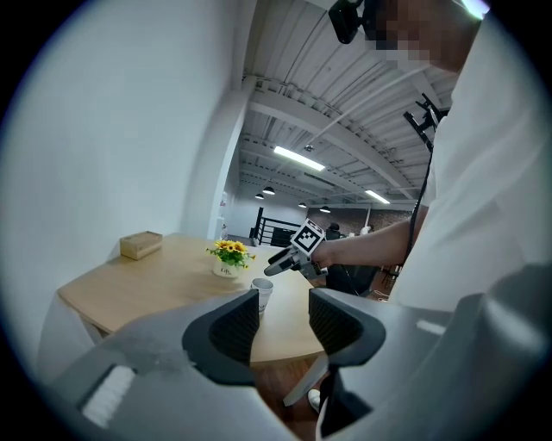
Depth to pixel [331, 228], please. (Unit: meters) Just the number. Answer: 2.806
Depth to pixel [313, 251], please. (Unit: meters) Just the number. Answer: 0.331
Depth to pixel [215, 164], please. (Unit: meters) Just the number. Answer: 1.223
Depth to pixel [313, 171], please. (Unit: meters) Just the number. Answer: 3.702
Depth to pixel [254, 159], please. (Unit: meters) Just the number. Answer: 3.952
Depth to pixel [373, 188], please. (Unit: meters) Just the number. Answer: 3.490
